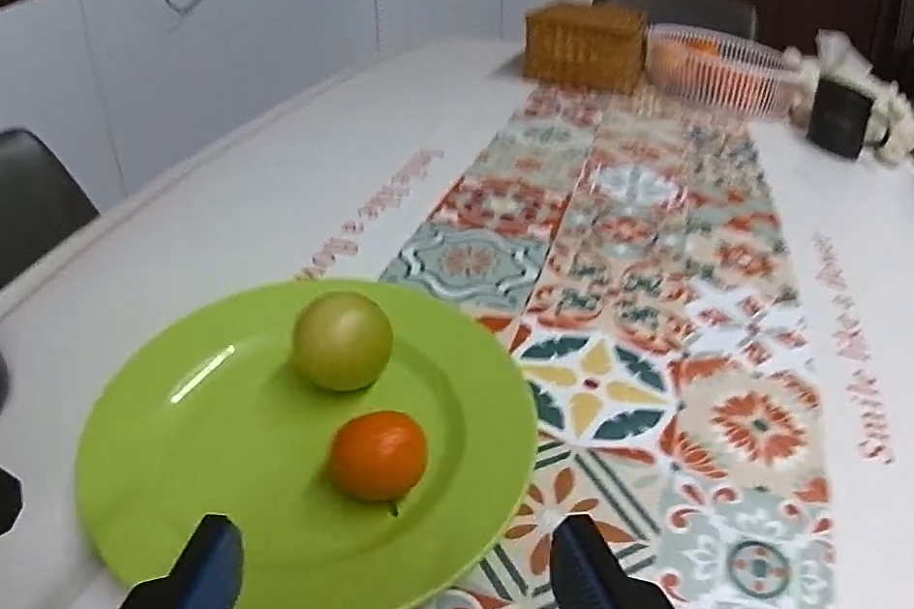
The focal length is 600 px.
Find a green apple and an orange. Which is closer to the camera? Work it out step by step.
Green apple: pixel (341, 341), depth ≈ 28.8 cm
Orange: pixel (379, 450), depth ≈ 24.0 cm
Comparison: 24.0 < 28.8
Answer: orange
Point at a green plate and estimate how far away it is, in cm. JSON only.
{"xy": [206, 420], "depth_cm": 29.7}
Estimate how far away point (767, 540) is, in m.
0.23
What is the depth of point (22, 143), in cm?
47.1
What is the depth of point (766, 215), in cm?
45.9
